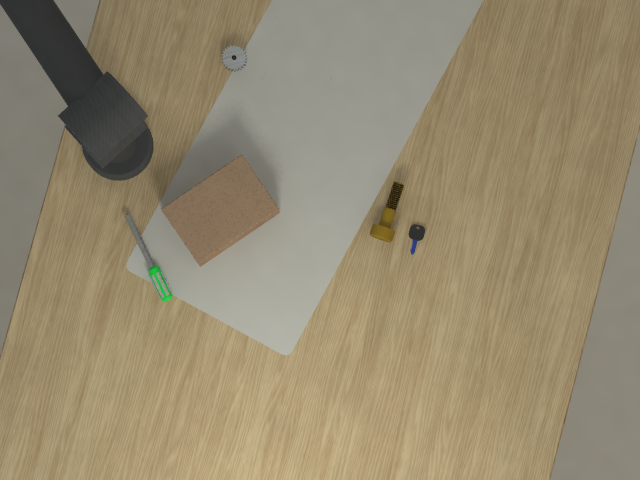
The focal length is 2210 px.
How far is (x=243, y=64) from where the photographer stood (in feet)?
9.301

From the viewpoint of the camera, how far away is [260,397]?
2808 millimetres

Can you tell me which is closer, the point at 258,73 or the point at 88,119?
the point at 88,119

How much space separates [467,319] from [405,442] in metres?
0.176

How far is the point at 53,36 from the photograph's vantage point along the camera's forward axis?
2456 millimetres

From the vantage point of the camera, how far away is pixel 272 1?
285.4cm

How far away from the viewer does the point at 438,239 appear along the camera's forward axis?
2827mm

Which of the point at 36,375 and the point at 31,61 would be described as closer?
the point at 36,375

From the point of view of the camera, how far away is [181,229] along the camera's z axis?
2.773 meters

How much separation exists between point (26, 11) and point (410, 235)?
62.2 centimetres

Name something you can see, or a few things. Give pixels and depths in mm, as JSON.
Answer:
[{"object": "gear", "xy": [230, 55], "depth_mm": 2833}, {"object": "bolt", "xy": [388, 215], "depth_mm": 2806}]

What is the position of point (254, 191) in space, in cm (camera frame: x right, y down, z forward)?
(-8.2, -6.1, 277.8)

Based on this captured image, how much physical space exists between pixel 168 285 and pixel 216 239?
9.4cm

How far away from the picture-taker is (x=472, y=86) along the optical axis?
2845 millimetres

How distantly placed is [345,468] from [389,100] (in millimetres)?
475

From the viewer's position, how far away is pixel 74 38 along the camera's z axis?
246.5 centimetres

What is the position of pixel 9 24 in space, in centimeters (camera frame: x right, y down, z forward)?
(-51.3, -35.6, 364.6)
